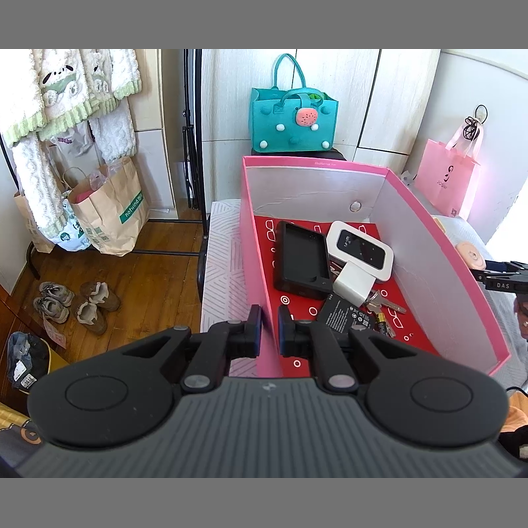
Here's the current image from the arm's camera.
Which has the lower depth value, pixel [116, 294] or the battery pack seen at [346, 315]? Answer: It's the battery pack seen at [346, 315].
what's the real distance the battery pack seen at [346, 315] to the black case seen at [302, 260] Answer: My estimate is 0.078 m.
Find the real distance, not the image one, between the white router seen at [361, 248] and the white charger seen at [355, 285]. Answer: I get 0.064 m.
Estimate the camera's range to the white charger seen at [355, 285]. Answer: Depth: 0.263 m.
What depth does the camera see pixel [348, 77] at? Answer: I'd estimate 0.778 m.
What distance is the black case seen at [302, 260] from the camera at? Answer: It's roughly 0.275 m from the lens.
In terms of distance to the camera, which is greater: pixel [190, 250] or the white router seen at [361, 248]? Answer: Pixel [190, 250], by depth.
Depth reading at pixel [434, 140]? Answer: Roughly 0.905 m.
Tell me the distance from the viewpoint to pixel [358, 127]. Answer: 0.962 m from the camera.
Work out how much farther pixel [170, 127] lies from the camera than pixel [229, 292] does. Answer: It's 0.713 m deeper.
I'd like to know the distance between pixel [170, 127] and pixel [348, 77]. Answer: Straight line: 0.811 m.
